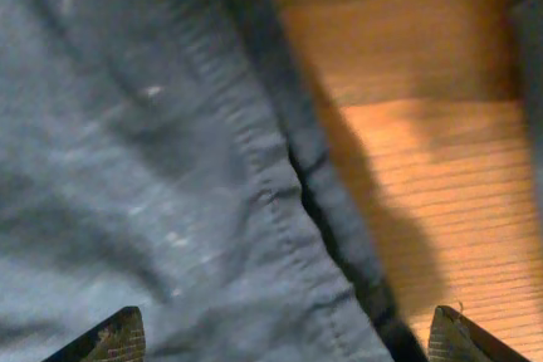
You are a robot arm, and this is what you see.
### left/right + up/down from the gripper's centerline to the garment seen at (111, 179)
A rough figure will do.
0.06 metres to the left, 0.02 metres up

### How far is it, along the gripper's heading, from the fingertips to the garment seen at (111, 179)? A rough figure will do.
approx. 0.06 metres

